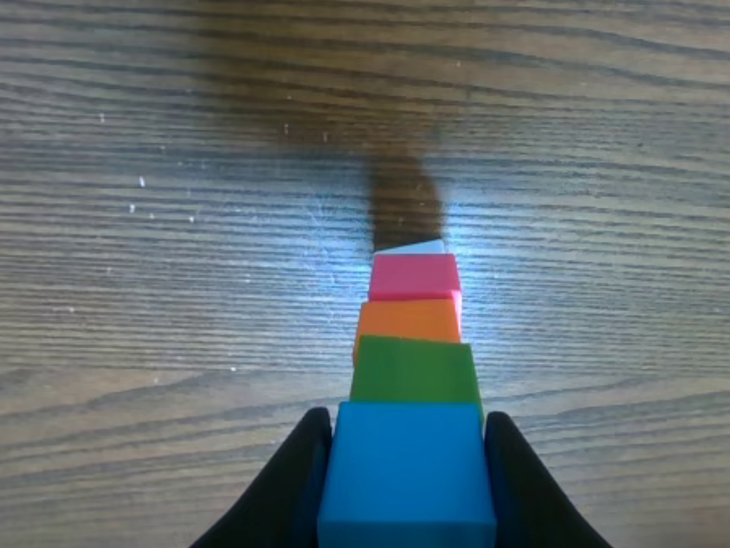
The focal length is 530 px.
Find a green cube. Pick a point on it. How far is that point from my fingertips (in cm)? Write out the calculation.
Where the fingertips would meet: at (409, 434), depth ≈ 9.8 cm
Green cube: at (412, 369), depth ≈ 11.6 cm
Ahead = object depth − fingertip depth = 11.6 − 9.8 = 1.8 cm
Right of the fingertips ≈ 0.1 cm
Down from the fingertips ≈ -0.9 cm
Distance = √(ahead² + right² + down²) = √(1.8² + 0.1² + (-0.9)²) = 2.0 cm
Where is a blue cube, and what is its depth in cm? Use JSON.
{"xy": [408, 504], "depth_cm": 8.0}
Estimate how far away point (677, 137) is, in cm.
18.2
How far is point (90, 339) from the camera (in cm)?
20.9
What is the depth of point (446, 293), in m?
0.156
